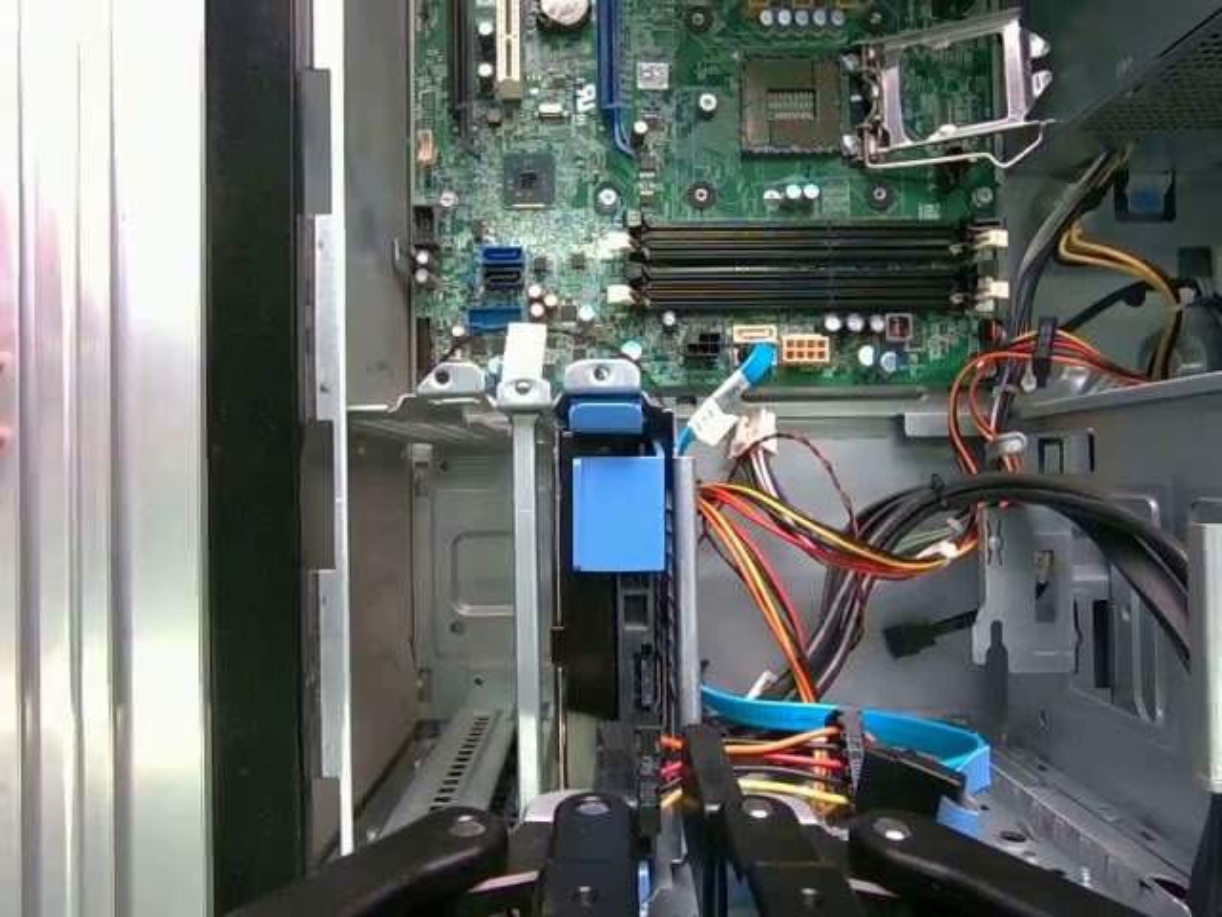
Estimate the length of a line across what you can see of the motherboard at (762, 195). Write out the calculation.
True size ≈ 24.3 cm
Opposite edges: (413, 195), (993, 195)
Apparent size = 993 - 413 = 580 px
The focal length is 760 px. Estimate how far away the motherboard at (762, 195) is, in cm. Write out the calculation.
Distance from the camera = focal length * true size / apparent size = 760 * 24.3 / 580 = 31.8 cm
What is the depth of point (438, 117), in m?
0.31
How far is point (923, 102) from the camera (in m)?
0.32
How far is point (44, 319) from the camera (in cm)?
32.9
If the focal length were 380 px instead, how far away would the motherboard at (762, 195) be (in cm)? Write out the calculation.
Distance from the camera = focal length * true size / apparent size = 380 * 24.3 / 580 = 15.9 cm
